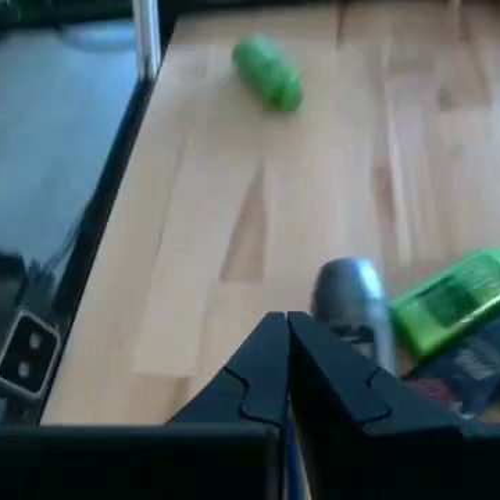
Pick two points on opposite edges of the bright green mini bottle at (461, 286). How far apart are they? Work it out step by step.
Actual span ≈ 3.5 cm
Edges: (449, 266), (481, 318)
Span in pixels = √((481 − 449)² + (318 − 266)²) = 61 px
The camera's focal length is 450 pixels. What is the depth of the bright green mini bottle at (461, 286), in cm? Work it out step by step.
Distance = focal length × actual span ÷ span in pixels = 450 × 3.5 ÷ 61 = 25.8 cm
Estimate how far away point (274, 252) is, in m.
0.33
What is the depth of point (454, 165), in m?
0.34
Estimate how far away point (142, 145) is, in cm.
40.9
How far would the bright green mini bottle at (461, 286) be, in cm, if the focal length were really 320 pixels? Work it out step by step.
Distance = focal length × actual span ÷ span in pixels = 320 × 3.5 ÷ 61 = 18.4 cm
